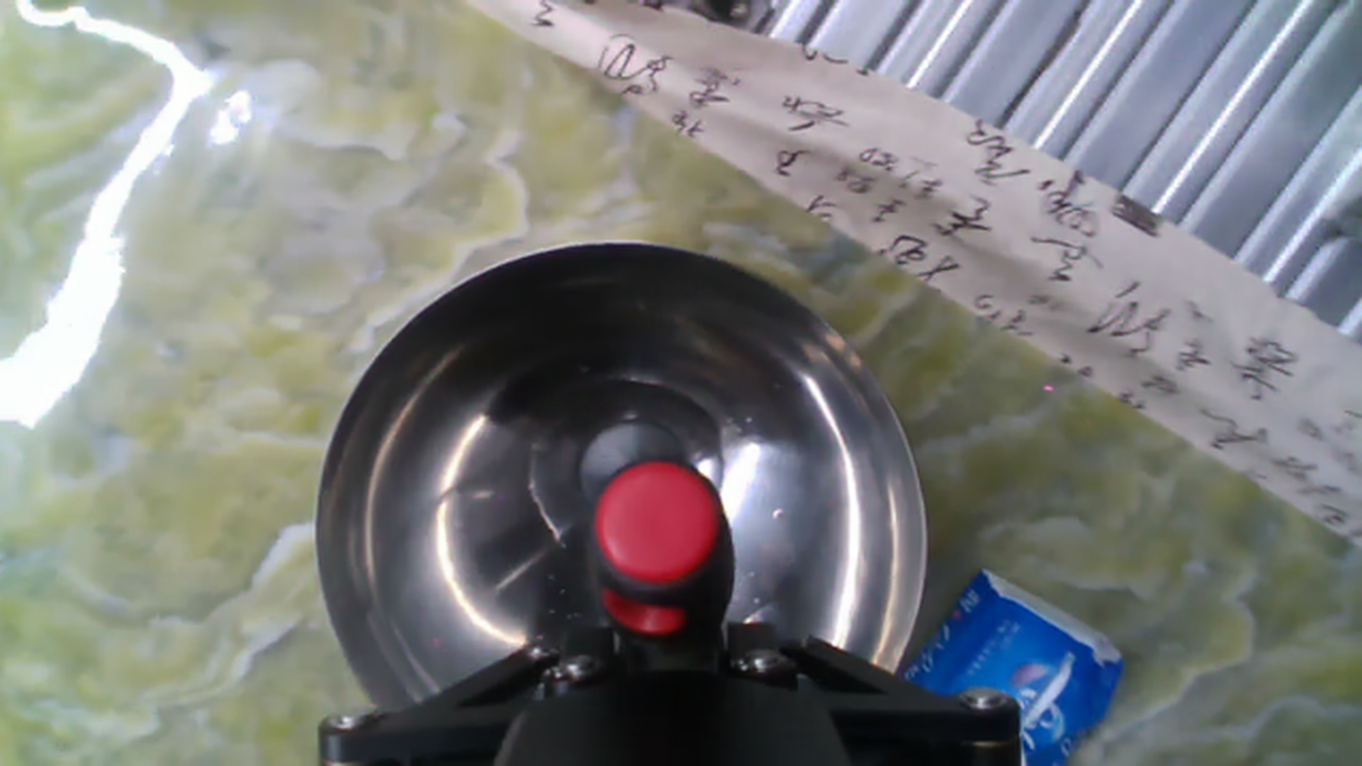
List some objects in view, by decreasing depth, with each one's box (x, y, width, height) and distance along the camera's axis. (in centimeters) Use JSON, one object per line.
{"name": "ridged metal panel", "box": [762, 0, 600, 340], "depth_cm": 55.2}
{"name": "blue packet", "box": [904, 570, 220, 196], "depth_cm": 54.5}
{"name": "white paper strip", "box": [472, 0, 890, 543], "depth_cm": 52.6}
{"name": "stainless steel bowl", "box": [317, 245, 609, 461], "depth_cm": 47.2}

